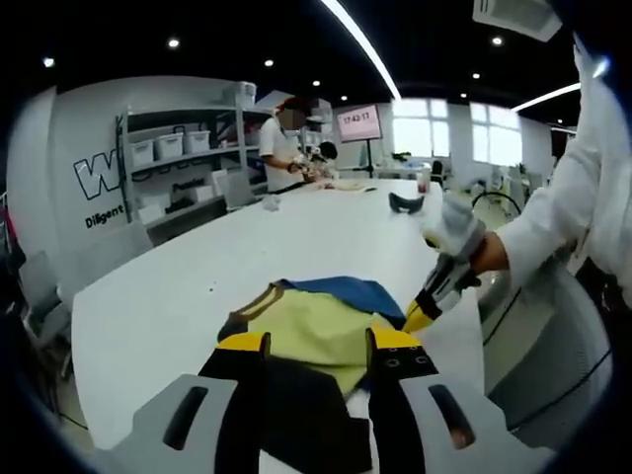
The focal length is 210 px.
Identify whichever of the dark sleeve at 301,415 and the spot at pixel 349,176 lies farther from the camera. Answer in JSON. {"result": "spot at pixel 349,176"}
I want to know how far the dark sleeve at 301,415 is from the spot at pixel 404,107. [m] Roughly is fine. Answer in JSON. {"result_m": 6.2}
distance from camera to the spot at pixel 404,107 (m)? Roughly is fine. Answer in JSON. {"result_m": 4.5}
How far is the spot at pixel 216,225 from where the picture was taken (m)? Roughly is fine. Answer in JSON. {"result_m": 1.0}
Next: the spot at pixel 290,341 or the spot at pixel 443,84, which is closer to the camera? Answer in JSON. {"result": "spot at pixel 290,341"}
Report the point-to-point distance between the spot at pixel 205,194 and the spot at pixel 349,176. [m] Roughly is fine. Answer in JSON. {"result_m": 1.7}
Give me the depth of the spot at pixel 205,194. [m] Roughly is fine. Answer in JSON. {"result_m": 2.2}
